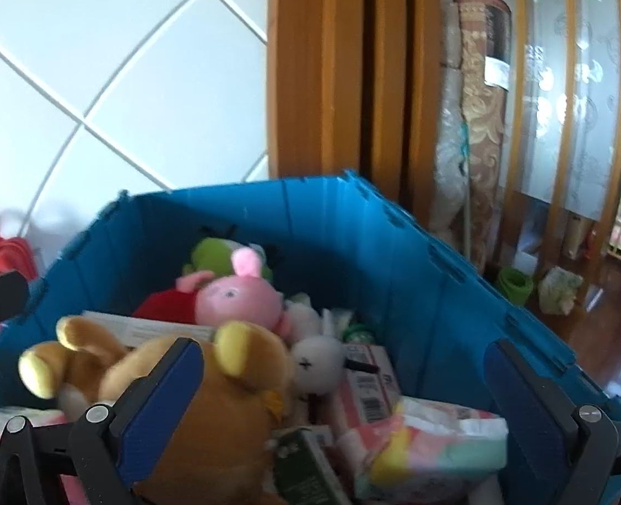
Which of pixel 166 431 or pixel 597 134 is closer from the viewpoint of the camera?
pixel 166 431

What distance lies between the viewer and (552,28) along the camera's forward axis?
0.79 m

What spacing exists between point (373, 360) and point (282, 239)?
0.29 m

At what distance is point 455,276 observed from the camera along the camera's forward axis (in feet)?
0.87

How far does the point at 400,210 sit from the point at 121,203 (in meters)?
0.41

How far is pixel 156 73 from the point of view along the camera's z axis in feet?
2.04

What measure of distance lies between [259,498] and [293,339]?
195 millimetres

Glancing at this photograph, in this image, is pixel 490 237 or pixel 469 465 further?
pixel 490 237

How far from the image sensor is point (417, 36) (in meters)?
0.74

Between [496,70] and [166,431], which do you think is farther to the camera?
[496,70]

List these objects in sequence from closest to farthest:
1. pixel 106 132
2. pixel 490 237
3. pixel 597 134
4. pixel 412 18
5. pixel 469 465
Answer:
1. pixel 469 465
2. pixel 106 132
3. pixel 412 18
4. pixel 597 134
5. pixel 490 237

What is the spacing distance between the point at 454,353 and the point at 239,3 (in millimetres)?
822

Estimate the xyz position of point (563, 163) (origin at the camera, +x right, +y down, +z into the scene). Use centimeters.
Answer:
(88.0, -30.9, 91.7)

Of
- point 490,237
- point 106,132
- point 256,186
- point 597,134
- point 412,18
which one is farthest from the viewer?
point 490,237

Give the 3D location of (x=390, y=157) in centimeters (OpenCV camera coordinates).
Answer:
(20.8, -24.8, 84.9)

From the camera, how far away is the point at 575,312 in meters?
0.95

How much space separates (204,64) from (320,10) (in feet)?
0.96

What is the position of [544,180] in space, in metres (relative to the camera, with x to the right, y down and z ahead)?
(0.883, -0.270, 1.047)

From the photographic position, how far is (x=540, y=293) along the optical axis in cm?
105.3

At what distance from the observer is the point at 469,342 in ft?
0.79

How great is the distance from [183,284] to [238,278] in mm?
70

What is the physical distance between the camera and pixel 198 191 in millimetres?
537

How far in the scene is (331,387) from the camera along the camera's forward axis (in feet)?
0.98
